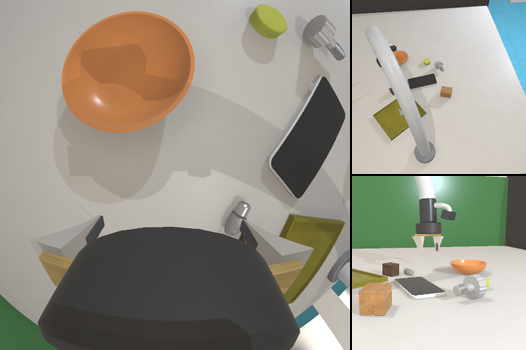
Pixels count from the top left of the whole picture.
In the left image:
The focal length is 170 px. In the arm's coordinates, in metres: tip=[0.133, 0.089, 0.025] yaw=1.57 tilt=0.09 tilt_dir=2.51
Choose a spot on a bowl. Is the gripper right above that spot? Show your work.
Bowl: pixel (128, 71)
Where the gripper would land: (169, 192)
Offset right in the picture ≈ -0.040 m
Offset up in the picture ≈ 0.112 m
Picture right, in the arm's axes = (cos(yaw), sin(yaw)) = (cos(1.57), sin(1.57)) = (0.001, 1.000)
Picture up, in the arm's axes = (-sin(yaw), cos(yaw)) = (-1.000, 0.001)
Move = offset right × picture right + offset up × picture up = -0.040 × (0.001, 1.000) + 0.112 × (-1.000, 0.001) = (-0.112, -0.040) m
New position = tip + move = (0.133, 0.089) + (-0.112, -0.040) = (0.021, 0.049) m
Distance to move = √((-0.112)² + (-0.040)²) = 0.119 m
Lined up (within 0.02 m)? 0.119 ≥ 0.02, so no
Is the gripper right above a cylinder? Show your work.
Cylinder: pixel (268, 21)
Where the gripper would land: (169, 192)
Offset right in the picture ≈ 0.093 m
Offset up in the picture ≈ 0.184 m
Picture right, in the arm's axes = (cos(yaw), sin(yaw)) = (cos(1.57), sin(1.57)) = (0.001, 1.000)
Picture up, in the arm's axes = (-sin(yaw), cos(yaw)) = (-1.000, 0.001)
Move = offset right × picture right + offset up × picture up = 0.093 × (0.001, 1.000) + 0.184 × (-1.000, 0.001) = (-0.184, 0.093) m
New position = tip + move = (0.133, 0.089) + (-0.184, 0.093) = (-0.051, 0.182) m
Distance to move = √((-0.184)² + 0.093²) = 0.206 m
Lined up (within 0.02 m)? 0.206 ≥ 0.02, so no
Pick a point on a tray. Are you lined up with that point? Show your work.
Tray: pixel (312, 238)
Where the gripper would land: (169, 192)
Offset right in the picture ≈ 0.223 m
Offset up in the picture ≈ -0.081 m
Picture right, in the arm's axes = (cos(yaw), sin(yaw)) = (cos(1.57), sin(1.57)) = (0.001, 1.000)
Picture up, in the arm's axes = (-sin(yaw), cos(yaw)) = (-1.000, 0.001)
Move = offset right × picture right + offset up × picture up = 0.223 × (0.001, 1.000) + (-0.081) × (-1.000, 0.001) = (0.081, 0.223) m
New position = tip + move = (0.133, 0.089) + (0.081, 0.223) = (0.214, 0.312) m
Distance to move = √(0.081² + 0.223²) = 0.237 m
Lined up (within 0.02 m)? 0.237 ≥ 0.02, so no
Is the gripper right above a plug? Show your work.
Plug: pixel (236, 218)
Where the gripper would land: (169, 192)
Offset right in the picture ≈ 0.065 m
Offset up in the picture ≈ -0.021 m
Picture right, in the arm's axes = (cos(yaw), sin(yaw)) = (cos(1.57), sin(1.57)) = (0.001, 1.000)
Picture up, in the arm's axes = (-sin(yaw), cos(yaw)) = (-1.000, 0.001)
Move = offset right × picture right + offset up × picture up = 0.065 × (0.001, 1.000) + (-0.021) × (-1.000, 0.001) = (0.021, 0.065) m
New position = tip + move = (0.133, 0.089) + (0.021, 0.065) = (0.154, 0.154) m
Distance to move = √(0.021² + 0.065²) = 0.068 m
Lined up (within 0.02 m)? 0.068 ≥ 0.02, so no
